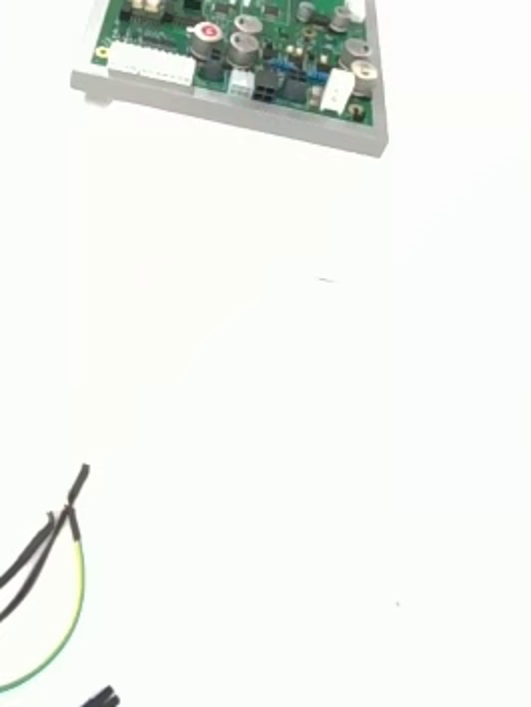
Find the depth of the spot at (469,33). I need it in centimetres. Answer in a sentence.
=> The depth of the spot at (469,33) is 84.1 centimetres.
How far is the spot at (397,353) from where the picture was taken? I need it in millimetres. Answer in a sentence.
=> The spot at (397,353) appears at a camera distance of 589 millimetres.
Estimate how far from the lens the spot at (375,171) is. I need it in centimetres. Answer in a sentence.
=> The camera sees the spot at (375,171) at a depth of 68.9 centimetres.
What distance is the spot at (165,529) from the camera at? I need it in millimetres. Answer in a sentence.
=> The spot at (165,529) appears at a camera distance of 475 millimetres.
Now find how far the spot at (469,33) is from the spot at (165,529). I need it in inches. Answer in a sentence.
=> Measured in 3D, the distance from the spot at (165,529) to the spot at (469,33) is 25.6 inches.
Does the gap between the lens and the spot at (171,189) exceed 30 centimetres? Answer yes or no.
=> yes
